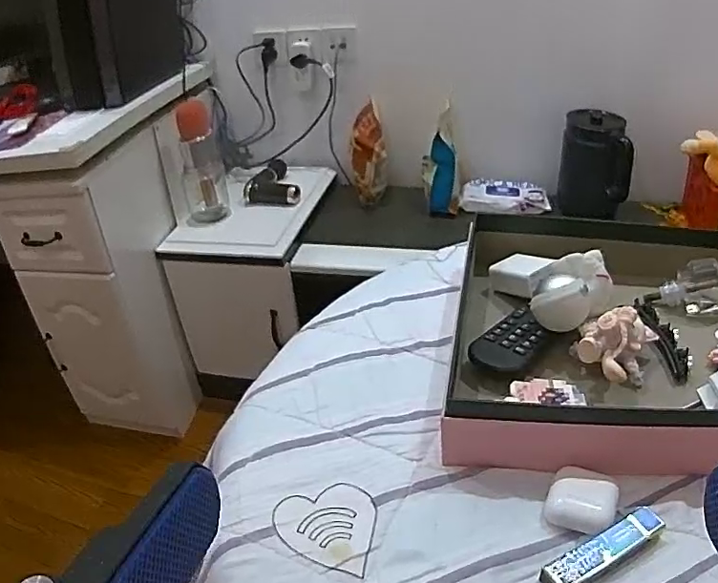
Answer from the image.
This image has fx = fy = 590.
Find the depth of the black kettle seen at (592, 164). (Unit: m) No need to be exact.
1.11 metres.
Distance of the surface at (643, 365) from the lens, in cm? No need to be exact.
41 centimetres.
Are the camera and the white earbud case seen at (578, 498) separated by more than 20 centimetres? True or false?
True.
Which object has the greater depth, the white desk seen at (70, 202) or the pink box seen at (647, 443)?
The white desk.
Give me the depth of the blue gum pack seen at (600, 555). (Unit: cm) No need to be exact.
28 centimetres.
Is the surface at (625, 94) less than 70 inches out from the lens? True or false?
True.
